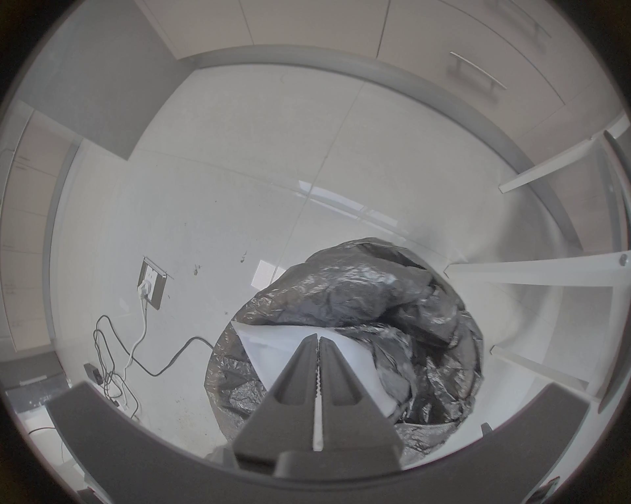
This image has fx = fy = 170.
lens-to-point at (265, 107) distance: 15.2 inches
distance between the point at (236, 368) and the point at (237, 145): 19.2 inches
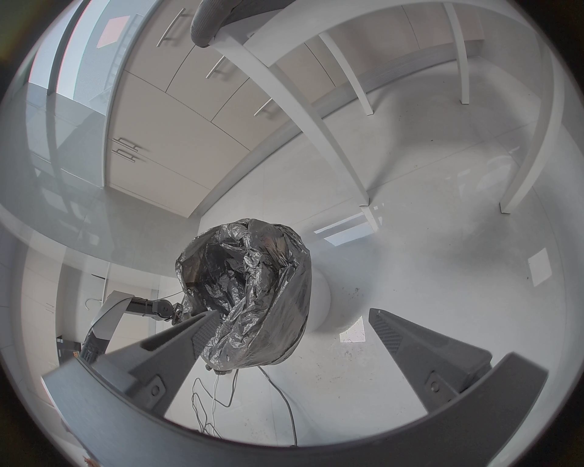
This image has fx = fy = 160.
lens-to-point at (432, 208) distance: 10.4 inches
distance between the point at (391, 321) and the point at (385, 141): 19.7 inches
